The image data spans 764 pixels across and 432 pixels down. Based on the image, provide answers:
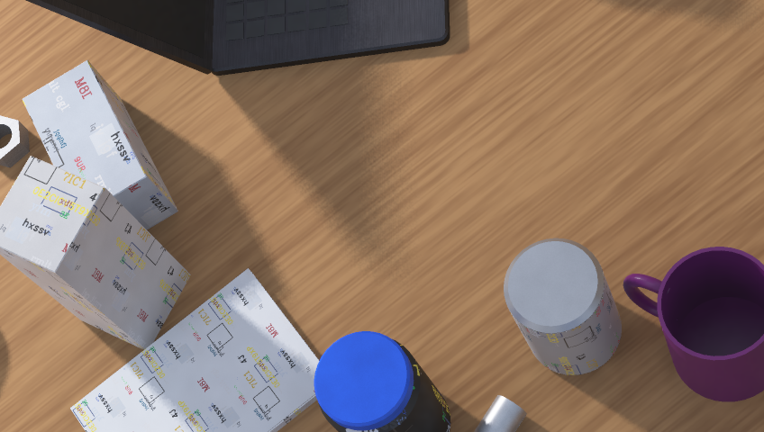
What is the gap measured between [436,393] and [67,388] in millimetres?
334

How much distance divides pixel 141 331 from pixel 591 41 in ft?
1.46

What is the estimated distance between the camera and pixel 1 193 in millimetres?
1566

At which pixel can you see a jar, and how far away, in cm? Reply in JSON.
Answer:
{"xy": [377, 388], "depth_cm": 126.6}

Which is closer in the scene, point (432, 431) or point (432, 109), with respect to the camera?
point (432, 431)

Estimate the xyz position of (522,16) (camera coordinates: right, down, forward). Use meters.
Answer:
(0.120, -0.170, 1.503)

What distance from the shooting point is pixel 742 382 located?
1.29 meters

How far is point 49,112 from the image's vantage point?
4.904ft

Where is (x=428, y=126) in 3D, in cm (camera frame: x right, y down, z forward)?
(3.9, -7.5, 148.5)

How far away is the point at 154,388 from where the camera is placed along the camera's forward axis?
56.87 inches

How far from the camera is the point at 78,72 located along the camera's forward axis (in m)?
1.50

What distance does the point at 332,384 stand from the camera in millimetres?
1275

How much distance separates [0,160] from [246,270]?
26.2 cm

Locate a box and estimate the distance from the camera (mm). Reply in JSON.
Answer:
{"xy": [89, 253], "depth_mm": 1334}

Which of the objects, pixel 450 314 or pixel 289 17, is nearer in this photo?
pixel 450 314

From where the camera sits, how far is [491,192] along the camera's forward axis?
144.7 centimetres

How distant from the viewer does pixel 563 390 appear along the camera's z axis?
4.486 feet

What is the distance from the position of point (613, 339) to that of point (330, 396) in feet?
0.75

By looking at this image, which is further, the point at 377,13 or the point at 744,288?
the point at 377,13
